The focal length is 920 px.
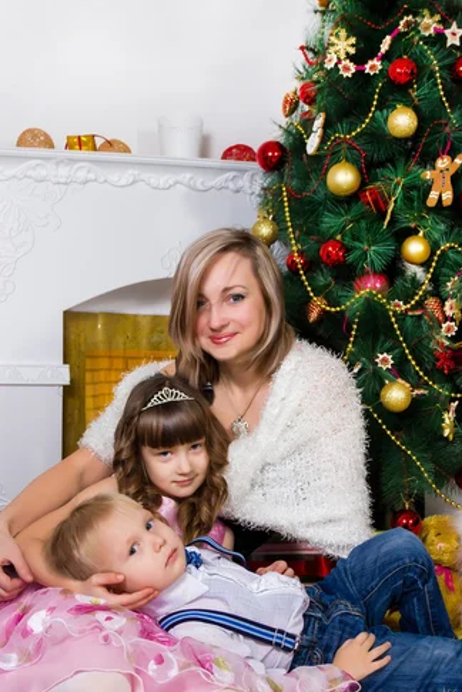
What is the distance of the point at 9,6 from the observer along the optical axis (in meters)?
3.55

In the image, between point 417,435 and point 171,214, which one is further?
point 171,214

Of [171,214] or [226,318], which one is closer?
[226,318]

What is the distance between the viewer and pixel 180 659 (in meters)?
1.57

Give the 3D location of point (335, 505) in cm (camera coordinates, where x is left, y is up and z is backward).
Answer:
(-26, -40, -230)

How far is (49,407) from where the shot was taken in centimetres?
336

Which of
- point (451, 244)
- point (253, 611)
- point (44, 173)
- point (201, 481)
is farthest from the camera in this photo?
point (44, 173)

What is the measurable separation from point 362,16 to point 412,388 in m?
1.10

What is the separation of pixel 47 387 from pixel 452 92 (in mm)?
1717

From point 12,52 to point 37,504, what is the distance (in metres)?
2.05

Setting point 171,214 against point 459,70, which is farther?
point 171,214

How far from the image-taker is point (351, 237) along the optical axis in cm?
264

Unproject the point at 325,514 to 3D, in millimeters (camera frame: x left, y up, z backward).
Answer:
(-237, -420, -2288)

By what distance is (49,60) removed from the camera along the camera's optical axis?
141 inches

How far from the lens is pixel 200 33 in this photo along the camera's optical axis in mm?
3693

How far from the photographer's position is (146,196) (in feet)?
11.2

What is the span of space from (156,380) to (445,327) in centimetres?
87

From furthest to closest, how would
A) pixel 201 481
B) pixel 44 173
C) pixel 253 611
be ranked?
1. pixel 44 173
2. pixel 201 481
3. pixel 253 611

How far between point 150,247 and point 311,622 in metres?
1.85

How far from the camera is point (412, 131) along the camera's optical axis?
2.57 metres

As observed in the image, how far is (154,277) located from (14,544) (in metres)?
1.63

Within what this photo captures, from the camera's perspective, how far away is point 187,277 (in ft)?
7.76

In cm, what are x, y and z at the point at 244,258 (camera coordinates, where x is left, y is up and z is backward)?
(-3, 22, -239)
